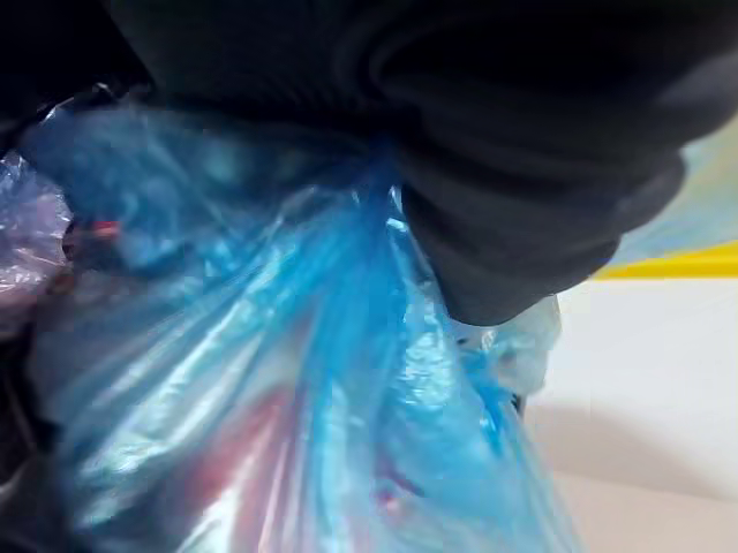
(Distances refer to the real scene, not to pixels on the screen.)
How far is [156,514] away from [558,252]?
121 mm

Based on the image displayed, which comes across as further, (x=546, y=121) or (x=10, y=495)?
(x=10, y=495)

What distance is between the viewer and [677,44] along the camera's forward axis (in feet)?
0.132

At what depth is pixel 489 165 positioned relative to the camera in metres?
0.065

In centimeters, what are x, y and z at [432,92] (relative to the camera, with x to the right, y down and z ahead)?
(0.9, -3.3, 5.9)

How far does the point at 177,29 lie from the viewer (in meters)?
0.075

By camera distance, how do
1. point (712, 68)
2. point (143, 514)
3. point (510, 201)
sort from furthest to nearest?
point (143, 514)
point (510, 201)
point (712, 68)

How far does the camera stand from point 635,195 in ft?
0.201

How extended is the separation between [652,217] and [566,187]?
0.82 inches

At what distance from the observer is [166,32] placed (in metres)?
0.076

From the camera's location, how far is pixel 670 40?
40 mm

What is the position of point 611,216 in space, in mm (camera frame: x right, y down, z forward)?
(44, -13, 66)

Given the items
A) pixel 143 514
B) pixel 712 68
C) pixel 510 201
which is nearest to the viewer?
pixel 712 68

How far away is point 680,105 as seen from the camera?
4.6 centimetres

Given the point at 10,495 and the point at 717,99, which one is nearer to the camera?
the point at 717,99

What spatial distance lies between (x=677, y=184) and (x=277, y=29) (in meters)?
0.081

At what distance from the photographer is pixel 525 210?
6.8 cm

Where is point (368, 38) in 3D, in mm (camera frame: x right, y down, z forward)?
(-2, -42, 59)

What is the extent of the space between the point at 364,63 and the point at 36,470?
0.466ft

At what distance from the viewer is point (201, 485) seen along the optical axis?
0.094 m

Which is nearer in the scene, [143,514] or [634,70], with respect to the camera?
[634,70]
